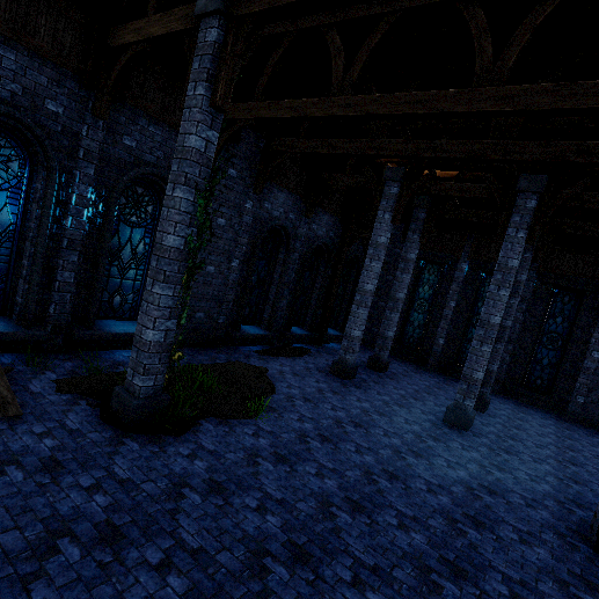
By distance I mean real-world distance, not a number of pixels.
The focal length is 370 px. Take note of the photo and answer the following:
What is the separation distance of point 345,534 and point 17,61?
9.66m

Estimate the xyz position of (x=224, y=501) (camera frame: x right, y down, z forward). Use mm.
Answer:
(-1006, 2718, 4900)

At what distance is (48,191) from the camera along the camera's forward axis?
7655mm

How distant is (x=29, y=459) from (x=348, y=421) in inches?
247

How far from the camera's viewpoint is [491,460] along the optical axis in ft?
28.4

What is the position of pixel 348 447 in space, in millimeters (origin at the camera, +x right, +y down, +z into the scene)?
(1001, 3040, 7435)

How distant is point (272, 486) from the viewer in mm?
5506

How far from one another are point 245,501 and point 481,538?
3653 millimetres

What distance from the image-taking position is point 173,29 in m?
6.56

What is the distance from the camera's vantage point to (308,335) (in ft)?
53.9

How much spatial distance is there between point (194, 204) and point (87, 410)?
3.97 m

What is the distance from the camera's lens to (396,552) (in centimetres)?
471

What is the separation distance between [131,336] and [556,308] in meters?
17.1

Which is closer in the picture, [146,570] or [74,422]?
[146,570]

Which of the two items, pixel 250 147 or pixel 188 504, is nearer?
pixel 188 504

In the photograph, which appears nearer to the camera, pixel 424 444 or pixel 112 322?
pixel 424 444

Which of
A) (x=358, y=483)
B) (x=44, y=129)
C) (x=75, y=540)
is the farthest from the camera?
(x=44, y=129)

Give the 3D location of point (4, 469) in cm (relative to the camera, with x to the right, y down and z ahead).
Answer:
(-359, 208, 451)

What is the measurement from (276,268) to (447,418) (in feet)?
25.9

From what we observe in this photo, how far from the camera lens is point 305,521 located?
4.87 metres

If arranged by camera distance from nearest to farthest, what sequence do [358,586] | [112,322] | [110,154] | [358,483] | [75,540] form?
[75,540], [358,586], [358,483], [110,154], [112,322]

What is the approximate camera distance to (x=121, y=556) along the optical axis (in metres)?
3.69

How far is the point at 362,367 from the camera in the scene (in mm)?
15177
